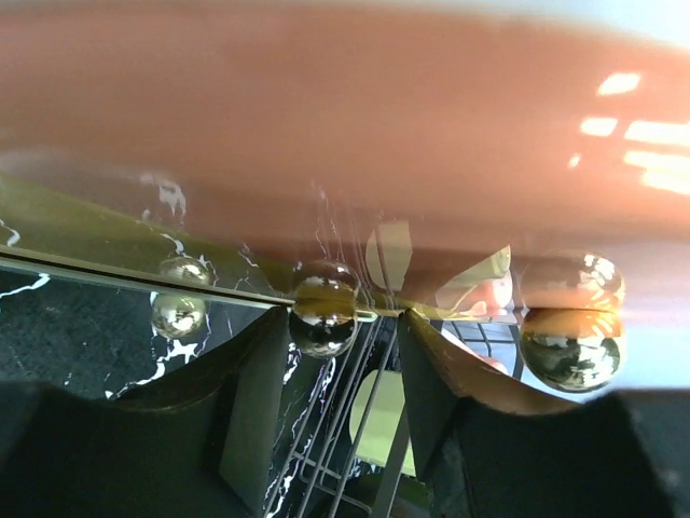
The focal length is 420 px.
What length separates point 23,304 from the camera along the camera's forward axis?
7.28 inches

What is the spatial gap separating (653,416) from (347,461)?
0.356m

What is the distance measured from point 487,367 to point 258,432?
5.6cm

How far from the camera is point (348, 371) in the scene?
391mm

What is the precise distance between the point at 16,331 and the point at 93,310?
32mm

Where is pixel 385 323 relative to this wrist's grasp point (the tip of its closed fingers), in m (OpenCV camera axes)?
(0.043, 0.044, 0.293)

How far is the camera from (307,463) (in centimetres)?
35.0

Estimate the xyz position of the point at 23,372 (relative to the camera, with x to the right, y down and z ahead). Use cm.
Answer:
(-14.4, 4.9, 18.5)

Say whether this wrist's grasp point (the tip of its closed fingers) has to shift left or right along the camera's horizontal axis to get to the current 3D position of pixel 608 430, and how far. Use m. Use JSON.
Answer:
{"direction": "right", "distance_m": 0.025}

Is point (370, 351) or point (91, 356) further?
point (370, 351)

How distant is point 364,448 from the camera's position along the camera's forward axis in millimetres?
354

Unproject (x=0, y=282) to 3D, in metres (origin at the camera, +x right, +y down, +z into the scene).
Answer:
(-0.148, 0.008, 0.178)

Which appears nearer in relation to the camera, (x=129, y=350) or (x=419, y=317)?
(x=419, y=317)

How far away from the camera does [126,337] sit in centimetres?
22.3

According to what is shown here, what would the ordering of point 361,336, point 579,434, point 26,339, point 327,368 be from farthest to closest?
point 361,336 > point 327,368 > point 26,339 > point 579,434

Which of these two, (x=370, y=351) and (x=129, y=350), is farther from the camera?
(x=370, y=351)

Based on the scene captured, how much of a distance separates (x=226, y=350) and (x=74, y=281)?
5.62 inches

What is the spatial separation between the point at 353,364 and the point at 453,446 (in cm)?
32.7

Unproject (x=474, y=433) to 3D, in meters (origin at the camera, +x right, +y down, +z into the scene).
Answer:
(0.019, 0.026, 0.063)

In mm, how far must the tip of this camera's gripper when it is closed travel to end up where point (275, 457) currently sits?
218

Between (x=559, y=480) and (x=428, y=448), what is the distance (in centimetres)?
5.5

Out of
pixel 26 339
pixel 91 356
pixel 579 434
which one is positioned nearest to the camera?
pixel 579 434

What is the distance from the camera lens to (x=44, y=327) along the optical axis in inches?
7.55

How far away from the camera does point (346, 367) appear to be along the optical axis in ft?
1.285

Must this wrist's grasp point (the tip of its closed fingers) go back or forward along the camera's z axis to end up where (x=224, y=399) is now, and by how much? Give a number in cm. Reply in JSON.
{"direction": "back", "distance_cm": 7.6}

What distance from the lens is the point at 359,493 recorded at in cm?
34.3

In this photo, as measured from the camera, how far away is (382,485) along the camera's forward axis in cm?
23.7
